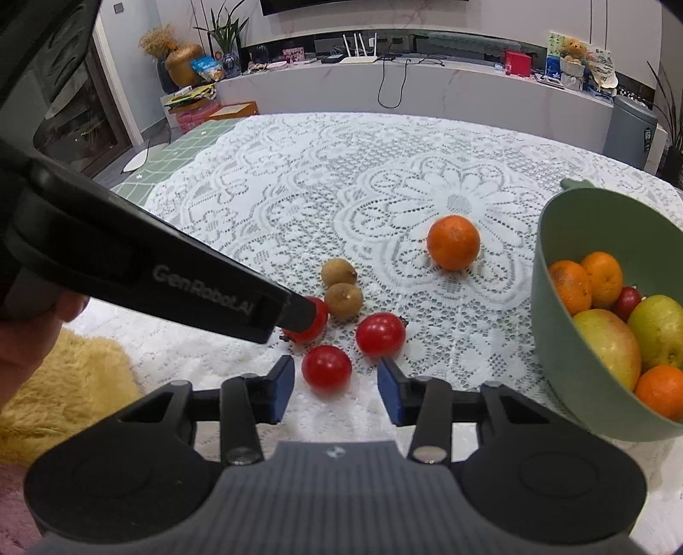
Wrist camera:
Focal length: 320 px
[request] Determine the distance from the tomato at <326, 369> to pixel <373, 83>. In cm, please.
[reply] about 170.7cm
